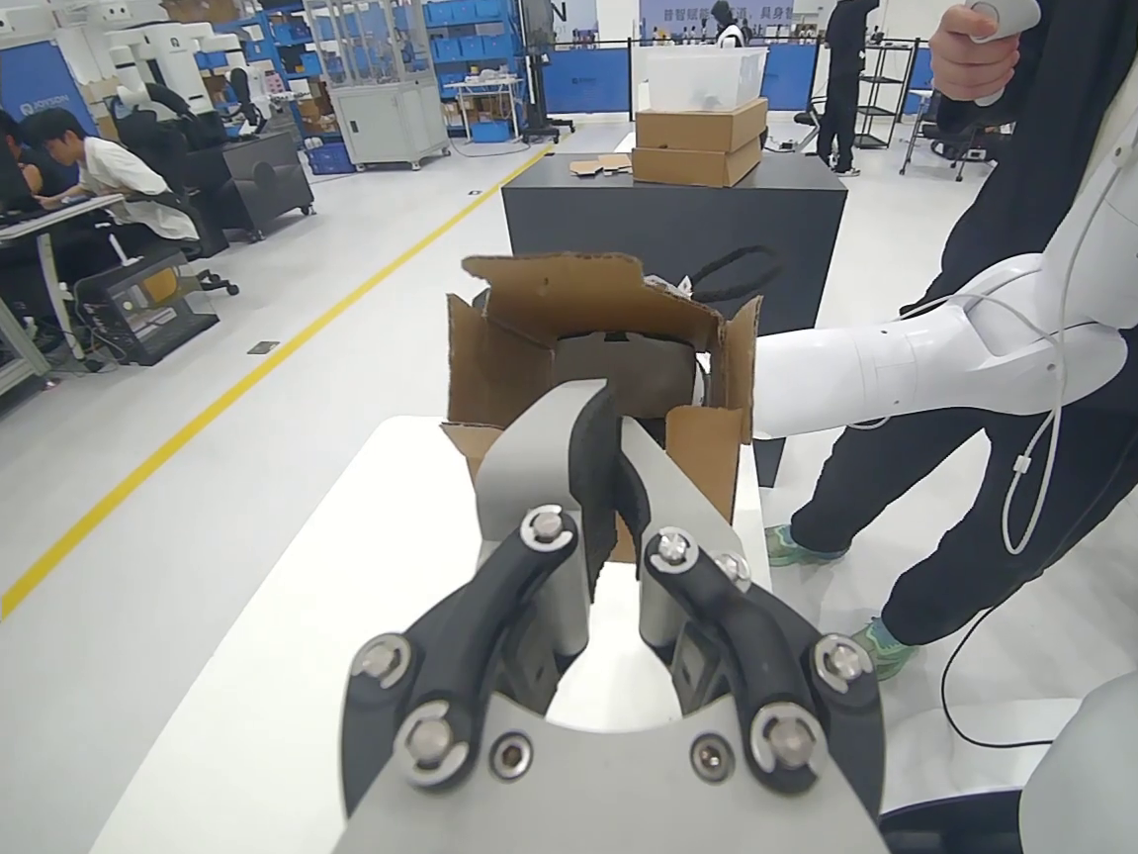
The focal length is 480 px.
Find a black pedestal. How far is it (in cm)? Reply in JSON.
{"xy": [788, 207], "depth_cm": 95.1}
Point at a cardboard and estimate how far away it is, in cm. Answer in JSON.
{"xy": [653, 163], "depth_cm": 98.5}
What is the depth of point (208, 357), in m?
2.23
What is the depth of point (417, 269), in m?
2.91
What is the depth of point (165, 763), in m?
0.40
